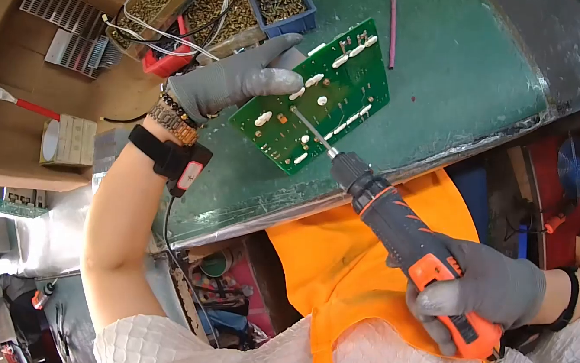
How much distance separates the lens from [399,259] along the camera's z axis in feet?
0.642

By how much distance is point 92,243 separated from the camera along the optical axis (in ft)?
0.689

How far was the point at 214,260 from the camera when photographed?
66.2 centimetres

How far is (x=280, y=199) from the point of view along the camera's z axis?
0.402 m

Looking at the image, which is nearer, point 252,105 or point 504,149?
point 252,105

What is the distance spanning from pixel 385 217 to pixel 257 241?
0.691 meters

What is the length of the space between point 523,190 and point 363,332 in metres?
1.220

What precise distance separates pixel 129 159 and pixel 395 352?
1.033 feet

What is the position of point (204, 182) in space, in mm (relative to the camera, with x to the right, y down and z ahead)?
(-143, 1, 428)

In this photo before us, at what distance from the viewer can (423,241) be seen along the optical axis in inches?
7.33

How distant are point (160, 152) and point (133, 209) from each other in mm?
64

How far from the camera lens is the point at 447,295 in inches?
5.75

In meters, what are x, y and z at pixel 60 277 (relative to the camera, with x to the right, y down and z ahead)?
(-0.664, 0.281, 0.518)

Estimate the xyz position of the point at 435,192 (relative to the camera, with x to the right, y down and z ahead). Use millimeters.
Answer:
(301, 22, 494)

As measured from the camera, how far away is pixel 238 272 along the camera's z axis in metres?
0.819

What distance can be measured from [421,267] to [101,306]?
30.1cm

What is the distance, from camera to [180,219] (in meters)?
0.433

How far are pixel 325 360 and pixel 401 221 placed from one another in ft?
0.461

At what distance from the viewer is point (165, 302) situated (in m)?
0.448
